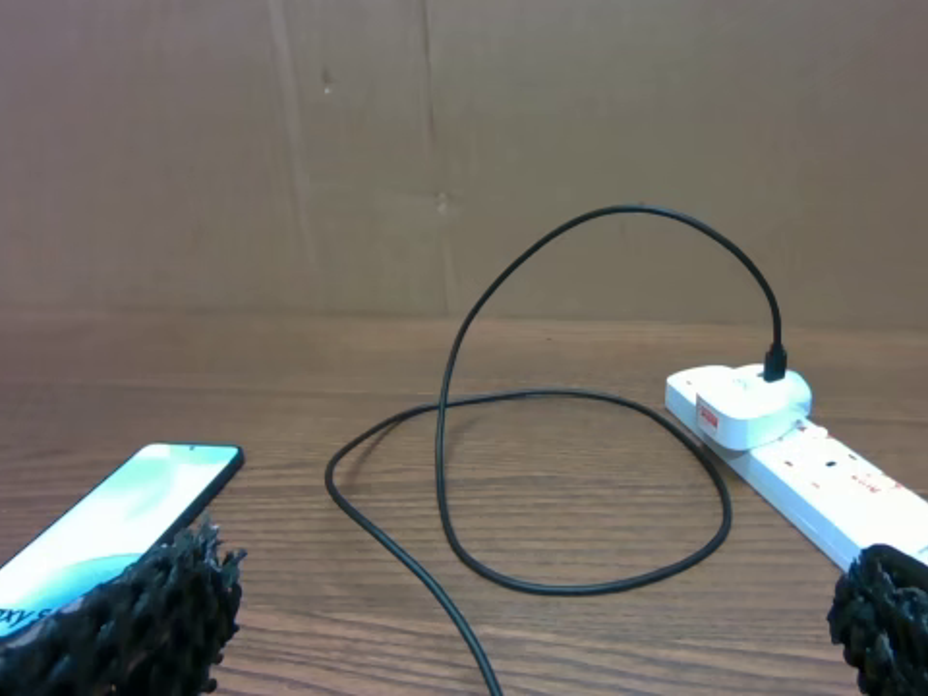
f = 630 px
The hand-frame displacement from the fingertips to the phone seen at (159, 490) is 9.7 inches left, 6.8 inches down and 9.6 inches forward.
